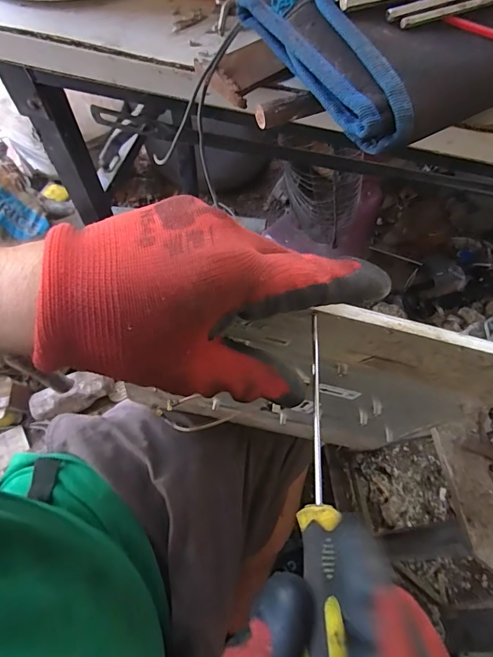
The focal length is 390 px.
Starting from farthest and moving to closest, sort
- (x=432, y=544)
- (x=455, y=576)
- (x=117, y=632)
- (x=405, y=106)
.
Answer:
1. (x=455, y=576)
2. (x=432, y=544)
3. (x=117, y=632)
4. (x=405, y=106)

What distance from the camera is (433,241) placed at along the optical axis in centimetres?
107.4

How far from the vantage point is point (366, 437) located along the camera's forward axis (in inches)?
17.97

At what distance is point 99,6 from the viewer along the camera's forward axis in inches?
11.47

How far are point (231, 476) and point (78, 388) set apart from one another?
0.495 m

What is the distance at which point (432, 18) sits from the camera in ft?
0.676

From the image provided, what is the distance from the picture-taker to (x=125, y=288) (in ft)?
0.519

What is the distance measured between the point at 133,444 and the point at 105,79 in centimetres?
34.7

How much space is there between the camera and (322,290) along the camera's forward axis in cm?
17.3

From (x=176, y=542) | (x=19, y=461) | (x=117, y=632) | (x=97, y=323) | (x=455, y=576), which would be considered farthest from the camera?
(x=455, y=576)

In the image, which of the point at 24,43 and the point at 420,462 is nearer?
the point at 24,43

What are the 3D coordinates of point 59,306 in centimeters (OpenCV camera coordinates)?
(-7.2, -1.0, 15.9)

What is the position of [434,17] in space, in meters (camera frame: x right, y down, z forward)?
(0.113, -0.188, 0.206)

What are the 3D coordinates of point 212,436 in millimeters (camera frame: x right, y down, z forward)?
(-36, 116, 471)

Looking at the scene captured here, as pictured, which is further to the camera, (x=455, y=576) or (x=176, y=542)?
(x=455, y=576)

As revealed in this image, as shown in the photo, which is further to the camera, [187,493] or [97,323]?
[187,493]

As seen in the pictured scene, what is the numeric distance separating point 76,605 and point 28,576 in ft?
0.127

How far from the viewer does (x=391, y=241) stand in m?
1.112

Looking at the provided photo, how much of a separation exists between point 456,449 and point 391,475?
14.79 inches

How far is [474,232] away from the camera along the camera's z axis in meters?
1.037

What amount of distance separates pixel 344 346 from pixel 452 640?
695 mm

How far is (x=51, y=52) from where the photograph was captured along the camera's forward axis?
286mm

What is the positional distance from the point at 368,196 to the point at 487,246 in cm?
46.6
